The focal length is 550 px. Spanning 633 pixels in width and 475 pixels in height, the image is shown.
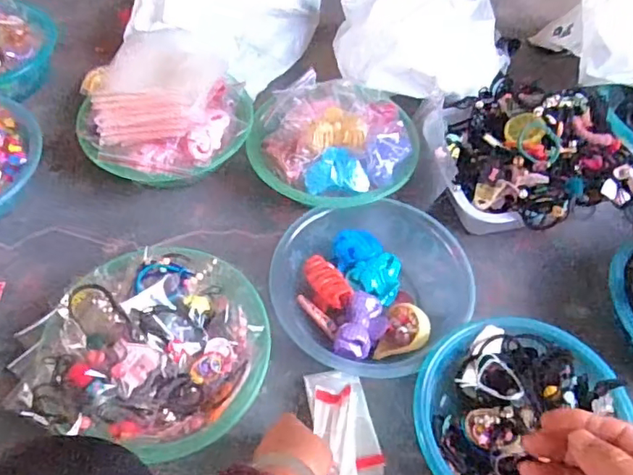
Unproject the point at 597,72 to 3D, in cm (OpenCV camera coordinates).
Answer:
(44.6, -26.2, 87.0)

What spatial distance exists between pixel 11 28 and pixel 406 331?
0.804 m

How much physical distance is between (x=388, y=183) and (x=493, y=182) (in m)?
0.135

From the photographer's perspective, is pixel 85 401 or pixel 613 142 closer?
pixel 85 401

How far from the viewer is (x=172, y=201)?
2.657ft

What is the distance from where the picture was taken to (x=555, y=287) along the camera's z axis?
749 millimetres

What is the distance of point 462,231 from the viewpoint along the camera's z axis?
0.787 metres

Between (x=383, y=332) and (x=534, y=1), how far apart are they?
3.729 ft

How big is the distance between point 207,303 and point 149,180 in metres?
0.226

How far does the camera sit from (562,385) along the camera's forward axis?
57.9 centimetres

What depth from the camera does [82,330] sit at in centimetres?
57.7

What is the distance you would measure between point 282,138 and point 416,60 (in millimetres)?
279

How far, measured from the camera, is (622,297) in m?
0.655

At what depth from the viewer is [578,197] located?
723mm

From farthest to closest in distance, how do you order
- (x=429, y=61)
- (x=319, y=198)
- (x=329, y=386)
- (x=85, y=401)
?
(x=429, y=61) → (x=319, y=198) → (x=329, y=386) → (x=85, y=401)

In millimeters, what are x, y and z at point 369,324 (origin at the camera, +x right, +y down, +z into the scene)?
(65, 107, 671)

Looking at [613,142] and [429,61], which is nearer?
[613,142]

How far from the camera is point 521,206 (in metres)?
0.706

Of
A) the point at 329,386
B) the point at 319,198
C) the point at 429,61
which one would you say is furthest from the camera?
the point at 429,61

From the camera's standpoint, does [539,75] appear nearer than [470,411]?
No

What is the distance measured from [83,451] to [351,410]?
0.969ft

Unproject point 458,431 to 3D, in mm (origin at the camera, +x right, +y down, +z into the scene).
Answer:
(154, 210, 590)

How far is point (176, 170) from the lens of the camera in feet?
2.403
